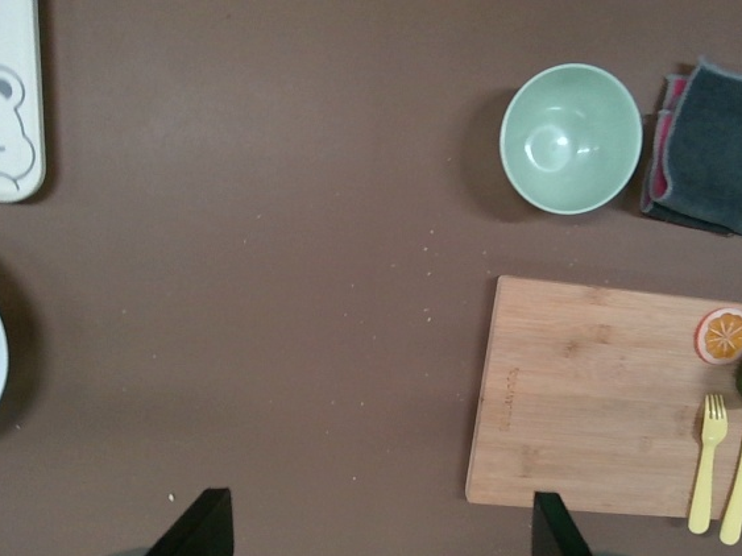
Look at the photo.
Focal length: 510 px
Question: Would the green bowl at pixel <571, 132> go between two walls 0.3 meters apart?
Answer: yep

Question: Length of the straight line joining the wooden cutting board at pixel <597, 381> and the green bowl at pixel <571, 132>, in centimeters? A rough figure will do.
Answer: It's about 24 centimeters.

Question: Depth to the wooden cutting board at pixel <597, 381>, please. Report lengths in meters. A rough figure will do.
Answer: Its depth is about 0.51 meters.

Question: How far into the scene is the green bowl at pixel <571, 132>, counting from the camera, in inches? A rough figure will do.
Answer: Somewhere near 18 inches.

